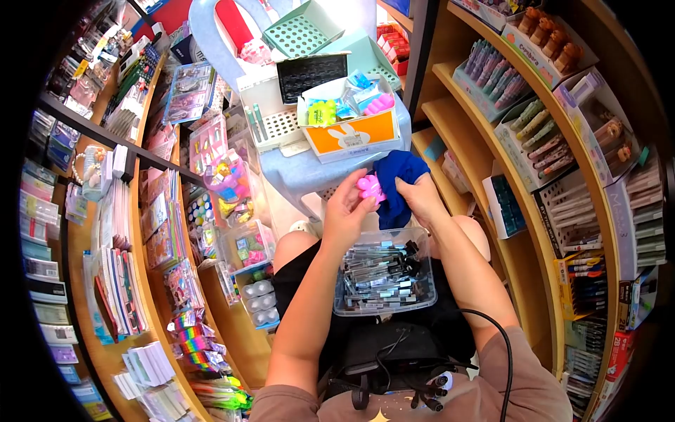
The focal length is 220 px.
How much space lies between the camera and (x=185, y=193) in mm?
861

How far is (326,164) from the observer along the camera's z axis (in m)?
0.46

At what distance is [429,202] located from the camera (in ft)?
1.01

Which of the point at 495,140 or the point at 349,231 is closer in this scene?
the point at 349,231

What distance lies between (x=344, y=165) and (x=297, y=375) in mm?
403

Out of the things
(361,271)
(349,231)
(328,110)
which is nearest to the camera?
(349,231)

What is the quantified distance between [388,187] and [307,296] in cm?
20.9

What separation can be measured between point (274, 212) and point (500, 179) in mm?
885

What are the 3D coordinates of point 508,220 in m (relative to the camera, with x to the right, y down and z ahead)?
(0.431, 0.023, 0.476)

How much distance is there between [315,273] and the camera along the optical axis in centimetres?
31.7

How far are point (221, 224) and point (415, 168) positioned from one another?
0.82 m

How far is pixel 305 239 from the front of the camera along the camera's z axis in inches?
15.58

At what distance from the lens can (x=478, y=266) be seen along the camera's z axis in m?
0.28

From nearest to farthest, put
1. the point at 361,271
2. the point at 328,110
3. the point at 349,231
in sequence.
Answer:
the point at 349,231, the point at 328,110, the point at 361,271

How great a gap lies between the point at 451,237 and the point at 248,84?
1.669 ft

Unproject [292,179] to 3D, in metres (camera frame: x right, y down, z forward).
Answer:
(-0.126, -0.071, 0.460)

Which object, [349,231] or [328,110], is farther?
[328,110]

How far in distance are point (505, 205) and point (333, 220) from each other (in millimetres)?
476

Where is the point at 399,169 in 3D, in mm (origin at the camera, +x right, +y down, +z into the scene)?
(76, -66, 329)

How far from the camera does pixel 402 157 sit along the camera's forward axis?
33.2 centimetres

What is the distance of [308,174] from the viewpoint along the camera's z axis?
1.493ft

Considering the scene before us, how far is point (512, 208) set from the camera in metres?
0.49
